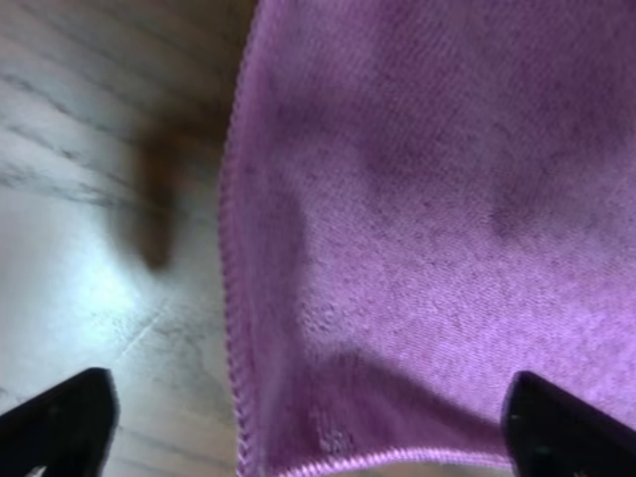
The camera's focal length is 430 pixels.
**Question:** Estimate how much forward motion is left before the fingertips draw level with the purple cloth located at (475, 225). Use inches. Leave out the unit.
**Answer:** 1.8

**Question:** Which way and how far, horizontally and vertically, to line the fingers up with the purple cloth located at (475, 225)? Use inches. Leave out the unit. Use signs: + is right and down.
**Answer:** (2.0, -0.8)

